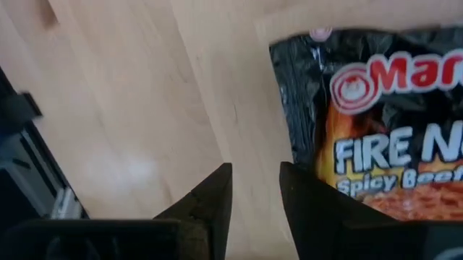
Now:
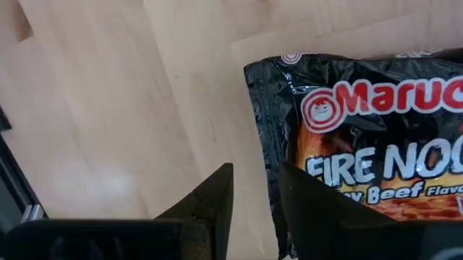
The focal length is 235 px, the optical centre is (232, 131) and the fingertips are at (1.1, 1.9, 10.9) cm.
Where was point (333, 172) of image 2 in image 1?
[364, 154]
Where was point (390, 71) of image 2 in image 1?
[434, 42]
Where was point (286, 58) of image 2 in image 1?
[315, 34]
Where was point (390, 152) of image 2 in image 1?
[430, 132]
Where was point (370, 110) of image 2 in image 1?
[408, 87]
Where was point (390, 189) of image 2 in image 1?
[429, 172]
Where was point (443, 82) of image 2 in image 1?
out of view
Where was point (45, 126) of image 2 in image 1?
[71, 112]
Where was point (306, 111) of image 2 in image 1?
[336, 90]
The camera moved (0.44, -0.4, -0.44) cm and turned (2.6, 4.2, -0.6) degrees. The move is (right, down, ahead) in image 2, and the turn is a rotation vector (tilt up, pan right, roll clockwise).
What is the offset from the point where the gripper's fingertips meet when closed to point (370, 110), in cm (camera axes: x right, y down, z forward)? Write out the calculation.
In image 1: (408, 87)
Lens distortion: small, but the shift is too small to rely on once the turn is undone
Estimated depth ≈ 10.4 cm
Right of the camera = (x − centre x) × depth ÷ focal length = (370 − 232) × 10.4 ÷ 235 = 6.1 cm
Down from the camera = (y − centre y) × depth ÷ focal length = (110 − 131) × 10.4 ÷ 235 = -0.9 cm
From the fingertips = (right, down, depth) − fingertips = (6.1, -0.9, 10.4) − (1.1, 1.9, 10.9) = (5.0, -2.8, -0.5) cm
Between the fingers? no
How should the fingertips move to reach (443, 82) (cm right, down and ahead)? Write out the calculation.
In image 1: out of view, so can't triangulate
Estimated depth ≈ 9.8 cm
Right of the camera ≈ 9.0 cm
Down from the camera ≈ -2.1 cm
From the fingertips = (right, down, depth) − fingertips = (9.0, -2.1, 9.8) − (1.1, 1.9, 10.9) = (7.9, -4.0, -1.1) cm
Between the fingers? no
